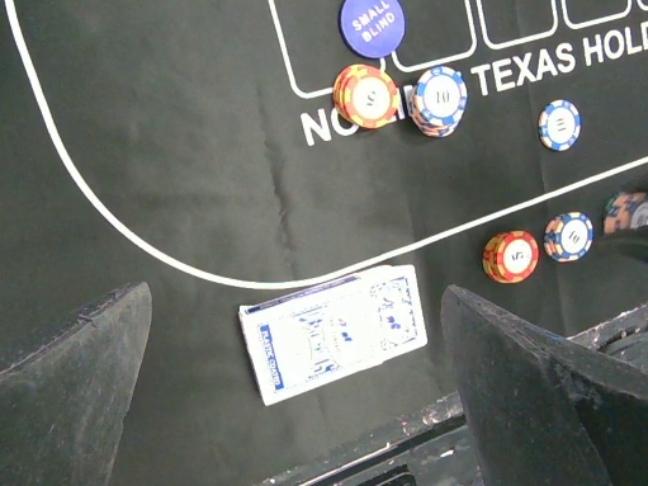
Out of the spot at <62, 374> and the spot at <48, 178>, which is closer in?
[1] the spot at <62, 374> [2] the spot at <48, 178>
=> [1]
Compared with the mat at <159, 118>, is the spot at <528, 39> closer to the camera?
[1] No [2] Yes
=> [1]
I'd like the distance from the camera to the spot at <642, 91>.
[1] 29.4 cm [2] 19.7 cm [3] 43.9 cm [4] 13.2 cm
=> [3]
